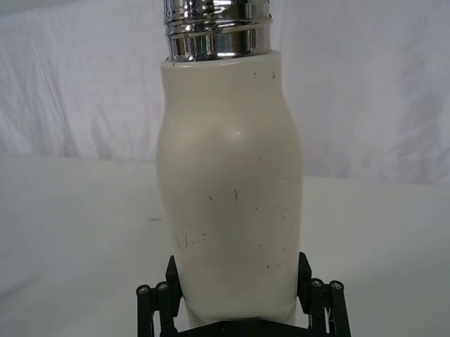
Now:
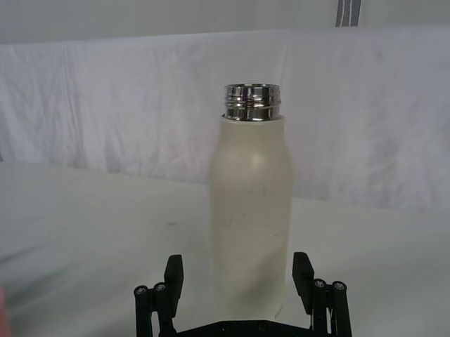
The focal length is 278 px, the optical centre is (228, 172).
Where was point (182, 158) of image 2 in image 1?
hidden
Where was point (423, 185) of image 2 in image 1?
out of view
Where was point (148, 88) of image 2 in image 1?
[128, 58]
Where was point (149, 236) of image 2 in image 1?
[127, 235]
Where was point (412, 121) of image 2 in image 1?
out of view
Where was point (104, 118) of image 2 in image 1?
[86, 97]
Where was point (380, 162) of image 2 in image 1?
[416, 126]
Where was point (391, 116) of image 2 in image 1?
[432, 63]
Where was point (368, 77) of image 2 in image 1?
[399, 12]
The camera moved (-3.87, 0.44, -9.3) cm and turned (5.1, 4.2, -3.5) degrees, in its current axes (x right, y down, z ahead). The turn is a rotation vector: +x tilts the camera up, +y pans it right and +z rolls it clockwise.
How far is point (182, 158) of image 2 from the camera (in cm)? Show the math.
Match in image 1: hidden, so can't triangulate
Depth by eye: about 66.0 cm
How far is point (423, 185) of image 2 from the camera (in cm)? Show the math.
Match in image 1: out of view, so can't triangulate
Depth by eye: about 53.0 cm
